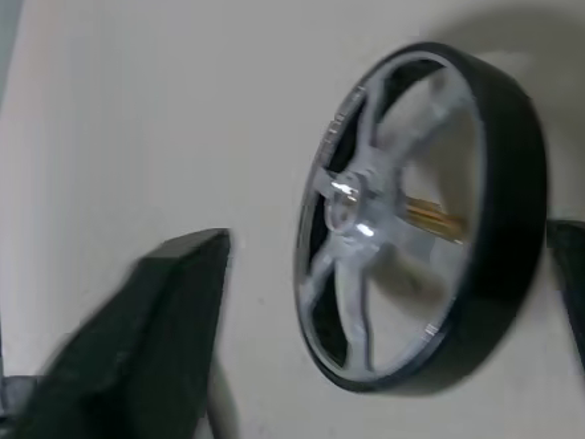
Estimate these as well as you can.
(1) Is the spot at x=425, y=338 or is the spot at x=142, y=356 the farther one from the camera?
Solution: The spot at x=425, y=338.
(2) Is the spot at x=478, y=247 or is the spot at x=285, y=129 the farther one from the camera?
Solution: The spot at x=285, y=129.
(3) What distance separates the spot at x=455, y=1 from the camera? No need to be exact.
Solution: 0.14 meters.
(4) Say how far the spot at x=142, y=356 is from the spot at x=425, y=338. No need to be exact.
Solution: 0.05 meters.
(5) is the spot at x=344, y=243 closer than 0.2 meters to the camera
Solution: Yes.
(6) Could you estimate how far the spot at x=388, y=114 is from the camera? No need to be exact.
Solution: 0.13 meters.
